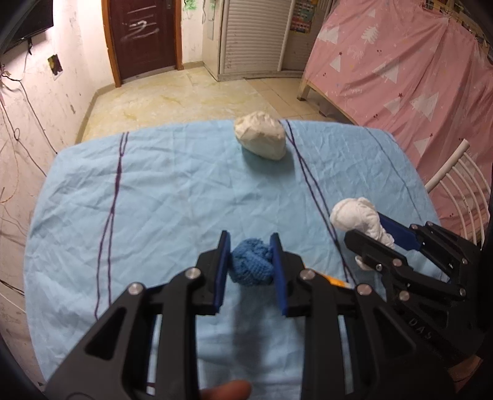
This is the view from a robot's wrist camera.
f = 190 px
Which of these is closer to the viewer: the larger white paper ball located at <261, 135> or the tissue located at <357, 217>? the tissue
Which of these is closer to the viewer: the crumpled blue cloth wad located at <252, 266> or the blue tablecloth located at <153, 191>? the crumpled blue cloth wad
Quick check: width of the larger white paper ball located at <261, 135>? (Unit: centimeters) about 5.7 centimeters
